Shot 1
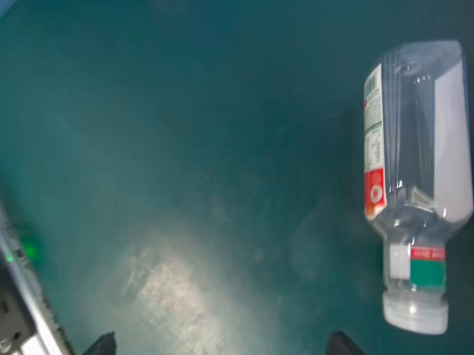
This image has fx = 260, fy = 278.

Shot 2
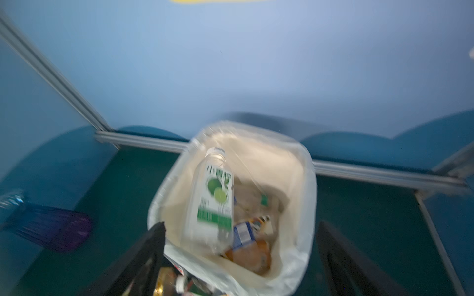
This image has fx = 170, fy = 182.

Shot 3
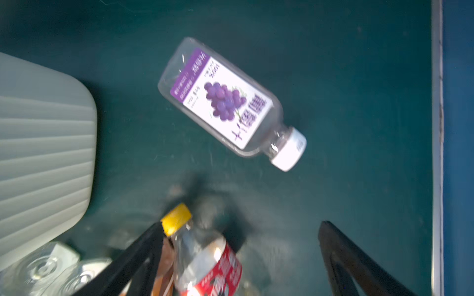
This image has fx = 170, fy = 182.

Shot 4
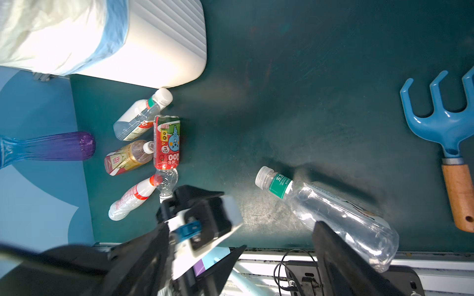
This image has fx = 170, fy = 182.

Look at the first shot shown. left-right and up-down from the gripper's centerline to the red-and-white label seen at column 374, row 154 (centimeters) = 12.8 to the right, 2.6 up
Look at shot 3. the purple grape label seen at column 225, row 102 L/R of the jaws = left
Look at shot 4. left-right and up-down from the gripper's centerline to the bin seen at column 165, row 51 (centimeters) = 12.5 to the left, 8.2 up
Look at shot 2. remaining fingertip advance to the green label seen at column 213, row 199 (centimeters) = 16.5
